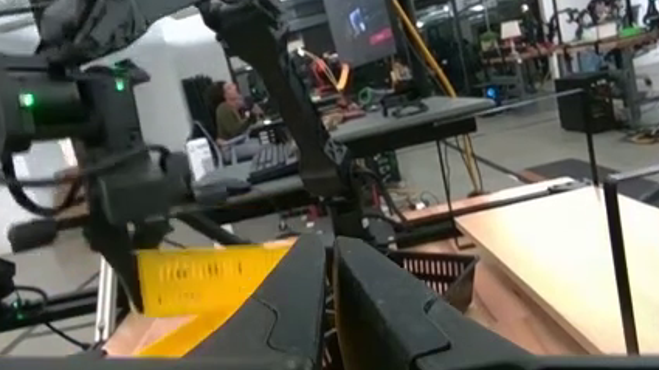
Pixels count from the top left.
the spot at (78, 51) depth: 37.1 cm
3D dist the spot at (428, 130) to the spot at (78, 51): 85.0 cm
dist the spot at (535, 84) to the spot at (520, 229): 434.6 cm
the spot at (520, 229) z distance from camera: 65.3 cm
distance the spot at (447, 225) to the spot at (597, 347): 38.5 cm
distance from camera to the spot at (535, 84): 458.7 cm
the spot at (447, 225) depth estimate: 77.8 cm
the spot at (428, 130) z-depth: 111.6 cm
